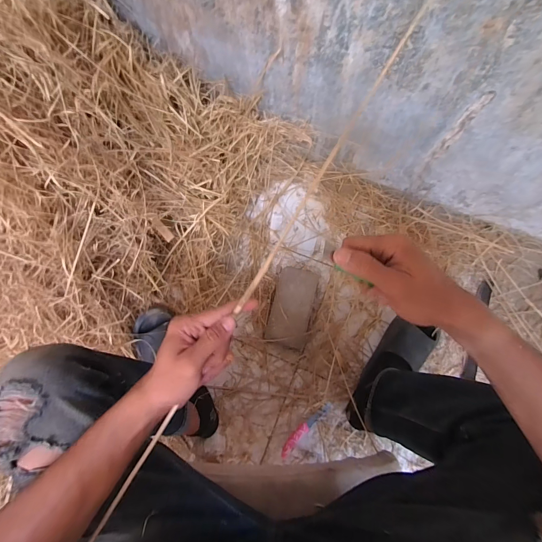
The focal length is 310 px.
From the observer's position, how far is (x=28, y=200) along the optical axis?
1.917ft

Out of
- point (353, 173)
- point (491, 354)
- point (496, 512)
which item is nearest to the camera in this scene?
point (491, 354)

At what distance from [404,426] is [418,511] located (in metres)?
0.183

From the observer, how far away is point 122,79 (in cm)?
70.0

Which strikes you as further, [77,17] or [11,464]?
[77,17]

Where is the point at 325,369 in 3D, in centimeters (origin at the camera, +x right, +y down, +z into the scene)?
(14.8, 26.5, 82.5)

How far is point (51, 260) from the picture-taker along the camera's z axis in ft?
2.119

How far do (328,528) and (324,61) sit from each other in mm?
828

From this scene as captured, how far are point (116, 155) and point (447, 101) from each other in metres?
0.705

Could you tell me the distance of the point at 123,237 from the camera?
2.294 feet

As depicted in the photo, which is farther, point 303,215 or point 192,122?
point 303,215

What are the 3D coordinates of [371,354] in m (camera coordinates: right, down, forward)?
(0.274, 0.226, 0.828)

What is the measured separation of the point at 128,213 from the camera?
0.707m

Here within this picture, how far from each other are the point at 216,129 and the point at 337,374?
2.388ft

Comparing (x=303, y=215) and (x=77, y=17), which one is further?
(x=303, y=215)

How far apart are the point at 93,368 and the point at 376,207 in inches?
31.59

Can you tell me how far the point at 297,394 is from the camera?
0.819 meters

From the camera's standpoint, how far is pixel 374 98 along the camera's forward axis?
2.197 ft

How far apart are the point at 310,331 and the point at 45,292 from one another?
62.6 cm

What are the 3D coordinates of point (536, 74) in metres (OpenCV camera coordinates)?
(0.450, -0.333, 0.505)

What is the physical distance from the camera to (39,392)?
0.353 metres

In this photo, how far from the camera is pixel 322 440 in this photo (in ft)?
2.597

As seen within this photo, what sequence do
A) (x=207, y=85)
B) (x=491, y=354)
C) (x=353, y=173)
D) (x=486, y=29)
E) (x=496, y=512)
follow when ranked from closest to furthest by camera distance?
(x=491, y=354) < (x=496, y=512) < (x=486, y=29) < (x=207, y=85) < (x=353, y=173)
